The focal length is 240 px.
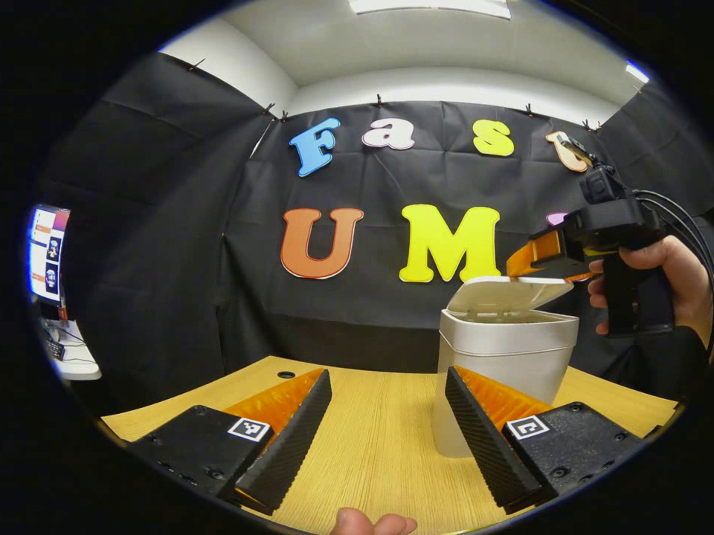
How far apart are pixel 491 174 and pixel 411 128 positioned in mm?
404

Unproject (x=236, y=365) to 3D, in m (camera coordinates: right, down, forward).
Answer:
(-0.475, 0.409, 0.749)

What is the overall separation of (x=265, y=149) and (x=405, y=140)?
0.631 metres

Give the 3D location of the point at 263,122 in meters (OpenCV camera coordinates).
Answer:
(-0.517, -0.837, 0.941)

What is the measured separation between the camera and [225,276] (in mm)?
775

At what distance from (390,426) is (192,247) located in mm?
822

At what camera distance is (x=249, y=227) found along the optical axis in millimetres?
807

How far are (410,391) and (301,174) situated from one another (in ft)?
3.089

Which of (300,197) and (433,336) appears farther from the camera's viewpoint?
(300,197)

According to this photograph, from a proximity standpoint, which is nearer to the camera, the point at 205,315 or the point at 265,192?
the point at 205,315

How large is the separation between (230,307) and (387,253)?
594 mm

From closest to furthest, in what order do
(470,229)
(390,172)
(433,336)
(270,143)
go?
(433,336) < (470,229) < (390,172) < (270,143)

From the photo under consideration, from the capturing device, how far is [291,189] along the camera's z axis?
2.888 feet

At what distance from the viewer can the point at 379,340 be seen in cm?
66.2

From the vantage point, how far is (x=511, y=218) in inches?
26.75

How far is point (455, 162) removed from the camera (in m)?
0.758

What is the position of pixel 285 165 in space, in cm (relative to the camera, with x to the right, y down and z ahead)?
(-32.7, -50.1, 91.8)

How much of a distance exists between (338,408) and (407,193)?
76.2 centimetres

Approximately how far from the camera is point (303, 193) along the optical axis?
865 mm

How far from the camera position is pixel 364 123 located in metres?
0.876

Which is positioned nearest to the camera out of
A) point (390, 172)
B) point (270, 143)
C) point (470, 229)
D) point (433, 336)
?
point (433, 336)

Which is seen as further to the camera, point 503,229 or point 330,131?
point 330,131

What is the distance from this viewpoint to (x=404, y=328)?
650mm
